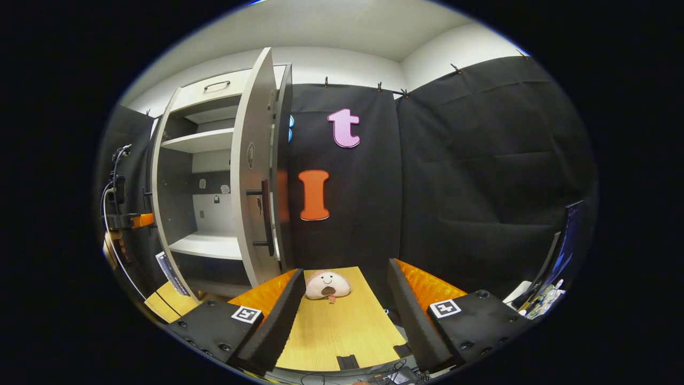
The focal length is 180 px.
As seen in the photo, which lies farther from the camera: point (452,105) or point (304,72)?
Answer:
I think point (304,72).
Compute the depth of the pink plush toy at (327,285) in camera coordinates. Round it.
Answer:
63 centimetres or so.
Let me know the depth of point (430,179). Round it.
Answer:
I'd estimate 82 centimetres.
Give the depth of point (363,246) relative to the camera. Round it.
Answer:
95 centimetres, roughly.
What's the range from the camera to point (306,195)? Round it.
Answer:
Depth: 88 centimetres.
